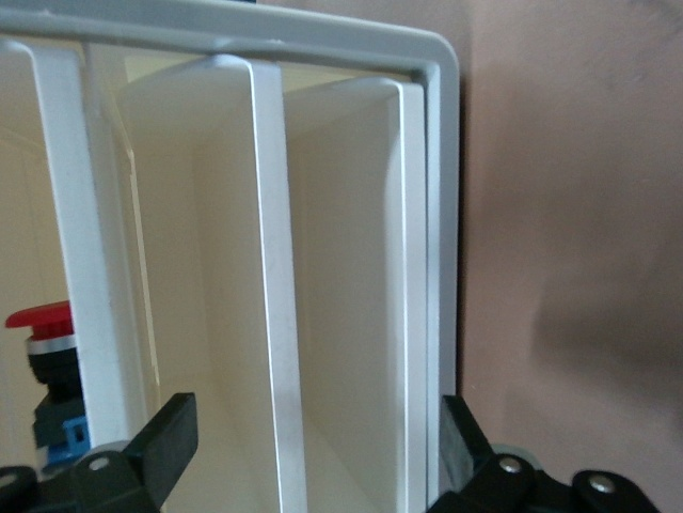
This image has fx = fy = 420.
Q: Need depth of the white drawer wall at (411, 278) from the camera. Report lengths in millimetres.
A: Its depth is about 197 millimetres.
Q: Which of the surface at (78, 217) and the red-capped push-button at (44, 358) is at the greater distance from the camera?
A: The red-capped push-button at (44, 358) sits farther back.
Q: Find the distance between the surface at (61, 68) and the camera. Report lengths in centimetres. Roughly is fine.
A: It's roughly 13 centimetres from the lens.
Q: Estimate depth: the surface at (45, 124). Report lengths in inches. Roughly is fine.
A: It's roughly 5 inches from the lens.
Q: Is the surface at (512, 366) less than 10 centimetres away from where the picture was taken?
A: No
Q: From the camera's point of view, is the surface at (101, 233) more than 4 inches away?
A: Yes
